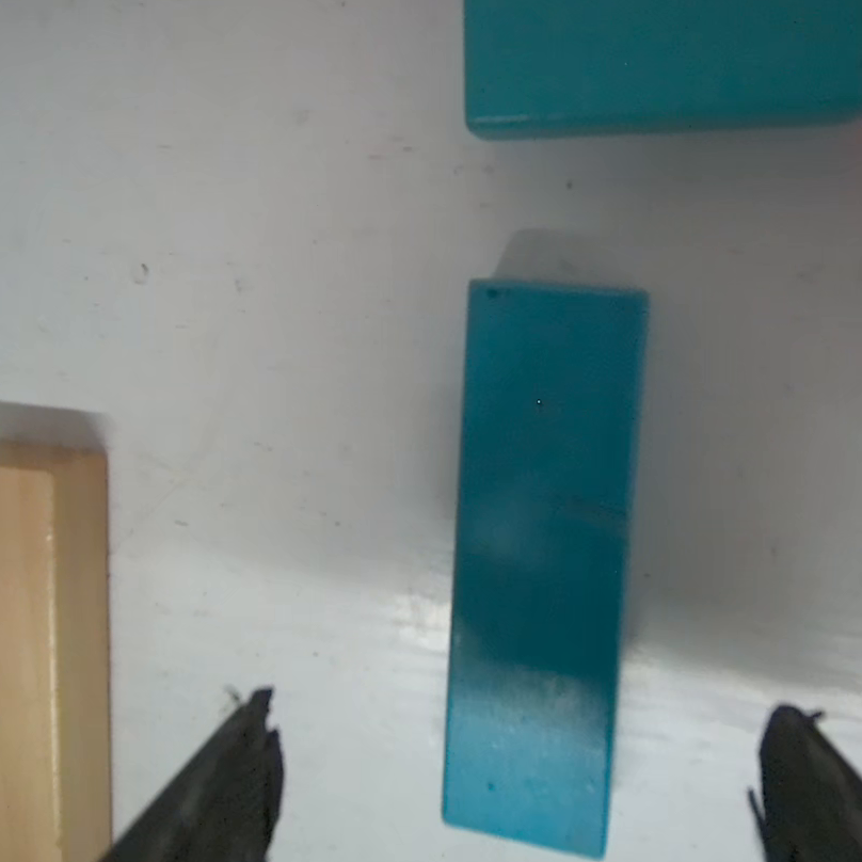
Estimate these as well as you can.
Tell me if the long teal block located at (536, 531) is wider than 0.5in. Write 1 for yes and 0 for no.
1
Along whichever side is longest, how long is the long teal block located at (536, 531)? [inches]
It's about 3.5in long.
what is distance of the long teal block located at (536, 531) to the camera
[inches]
About 4.6in.
